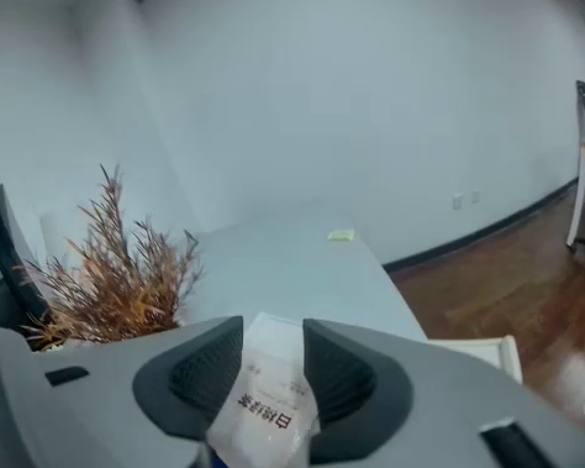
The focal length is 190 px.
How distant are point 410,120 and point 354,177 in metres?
0.442

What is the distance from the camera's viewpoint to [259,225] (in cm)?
74.4

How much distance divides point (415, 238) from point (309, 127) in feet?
3.039

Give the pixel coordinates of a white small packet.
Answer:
(275, 406)

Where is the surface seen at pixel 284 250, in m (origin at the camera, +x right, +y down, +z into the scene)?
(-0.021, 0.042, 0.486)

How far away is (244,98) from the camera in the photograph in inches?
29.35

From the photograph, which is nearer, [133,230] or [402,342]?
[402,342]

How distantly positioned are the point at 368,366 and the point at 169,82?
121.2 centimetres

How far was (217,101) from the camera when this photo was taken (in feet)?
2.403

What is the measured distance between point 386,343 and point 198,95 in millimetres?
1091

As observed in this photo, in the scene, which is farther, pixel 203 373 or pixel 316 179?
pixel 316 179

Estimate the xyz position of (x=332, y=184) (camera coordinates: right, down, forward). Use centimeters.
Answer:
(21.3, -25.7, 95.1)

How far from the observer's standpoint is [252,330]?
0.619ft

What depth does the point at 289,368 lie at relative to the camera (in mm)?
146

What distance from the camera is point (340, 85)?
758mm

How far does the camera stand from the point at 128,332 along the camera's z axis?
14.4 centimetres

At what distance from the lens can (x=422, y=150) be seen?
0.872 m

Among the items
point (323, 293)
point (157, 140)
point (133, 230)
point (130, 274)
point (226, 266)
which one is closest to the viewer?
point (130, 274)
